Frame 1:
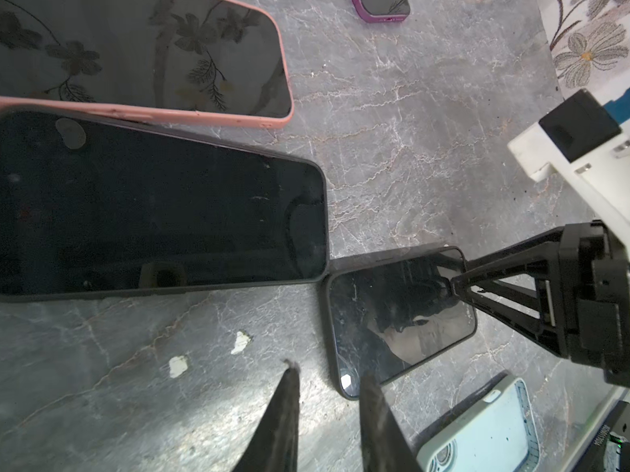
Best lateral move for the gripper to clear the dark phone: right.
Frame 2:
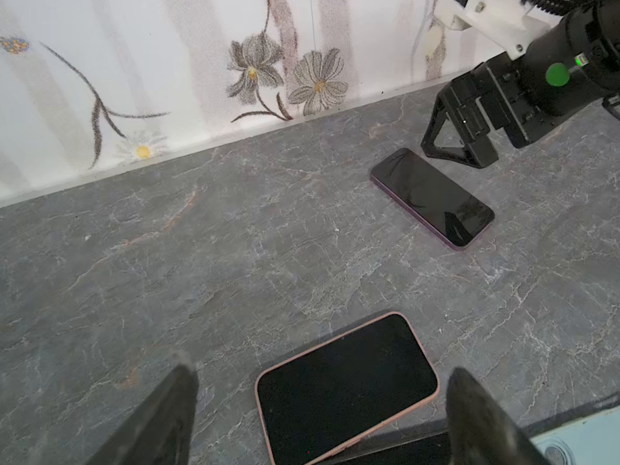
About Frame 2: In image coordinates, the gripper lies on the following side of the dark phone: left.
